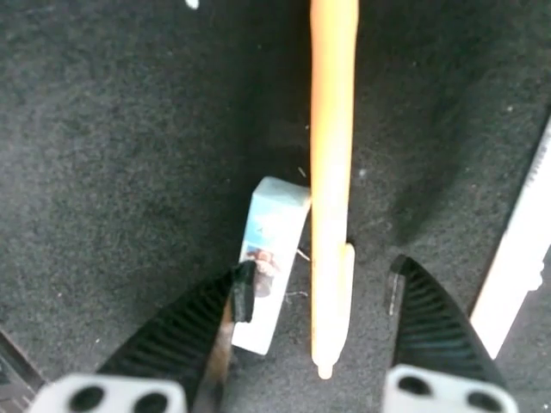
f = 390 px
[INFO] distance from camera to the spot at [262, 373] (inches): 7.2
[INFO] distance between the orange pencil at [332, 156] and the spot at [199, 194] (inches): 2.0
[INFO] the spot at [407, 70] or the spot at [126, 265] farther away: spot at [126, 265]
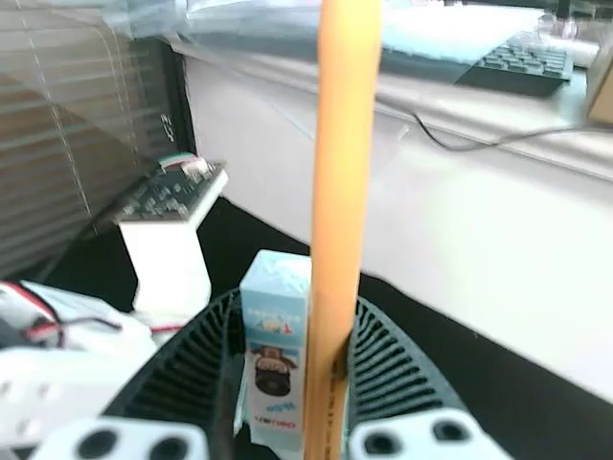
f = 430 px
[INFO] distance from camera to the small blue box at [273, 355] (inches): 4.6
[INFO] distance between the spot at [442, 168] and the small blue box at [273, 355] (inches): 14.5
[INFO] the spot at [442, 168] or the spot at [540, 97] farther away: spot at [442, 168]
